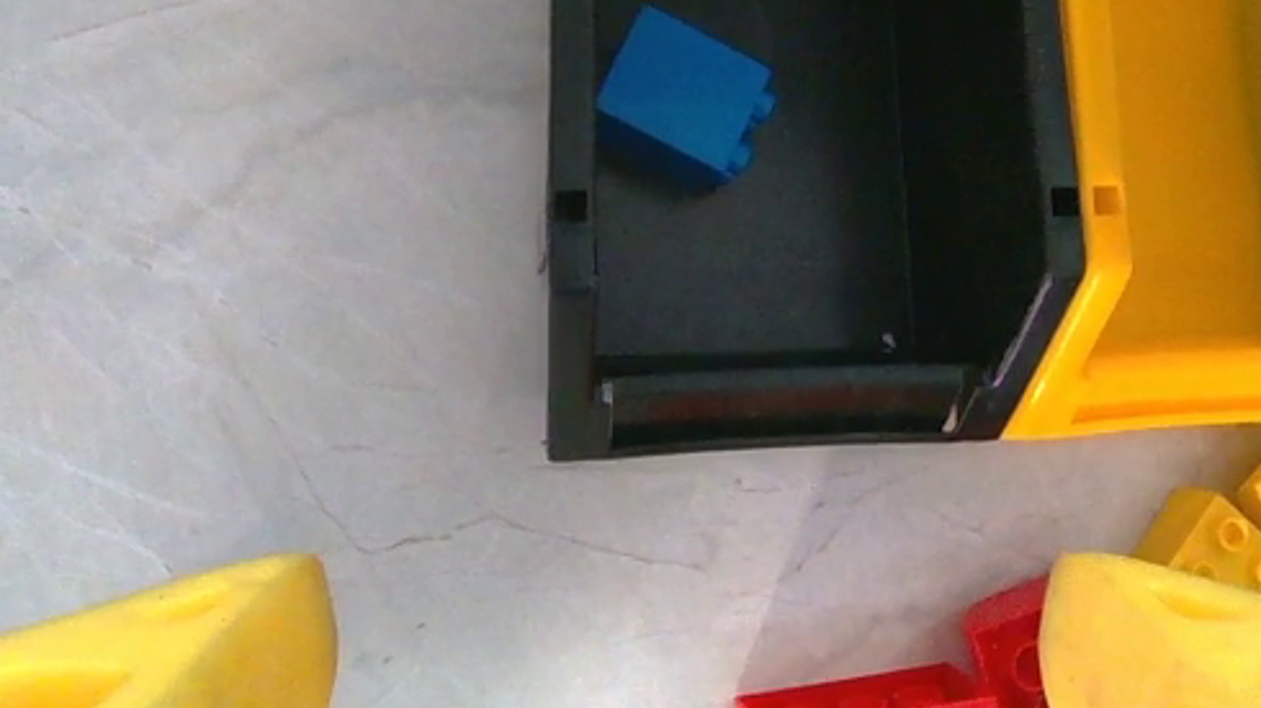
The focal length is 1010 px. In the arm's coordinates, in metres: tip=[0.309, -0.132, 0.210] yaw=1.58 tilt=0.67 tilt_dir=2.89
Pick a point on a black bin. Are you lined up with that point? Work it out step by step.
Black bin: at (786, 382)
Spot straight below the gripper: (541, 486)
Offset right in the image ≈ 0.055 m
Offset up in the image ≈ 0.026 m
Image right, in the arm's axes = (cos(yaw), sin(yaw)) = (cos(1.58), sin(1.58)) = (-0.009, 1.000)
Image up, in the arm's axes = (-sin(yaw), cos(yaw)) = (-1.000, -0.009)
Move = offset right · image right + offset up · image up = 0.055 · (-0.009, 1.000) + 0.026 · (-1.000, -0.009) = (-0.026, 0.055) m
New position = tip + move = (0.309, -0.132) + (-0.026, 0.055) = (0.283, -0.077) m
Length of the move = √((-0.026)² + 0.055²) = 0.061 m
Lined up (within 0.02 m)? 0.061 ≥ 0.02, so no
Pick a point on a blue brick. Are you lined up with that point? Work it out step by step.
Blue brick: at (688, 99)
Spot straight below the gripper: (541, 486)
Offset right in the image ≈ 0.033 m
Offset up in the image ≈ 0.100 m
Image right, in the arm's axes = (cos(yaw), sin(yaw)) = (cos(1.58), sin(1.58)) = (-0.009, 1.000)
Image up, in the arm's axes = (-sin(yaw), cos(yaw)) = (-1.000, -0.009)
Move = offset right · image right + offset up · image up = 0.033 · (-0.009, 1.000) + 0.100 · (-1.000, -0.009) = (-0.100, 0.032) m
New position = tip + move = (0.309, -0.132) + (-0.100, 0.032) = (0.209, -0.100) m
Length of the move = √((-0.100)² + 0.032²) = 0.105 m
Lined up (within 0.02 m)? 0.105 ≥ 0.02, so no
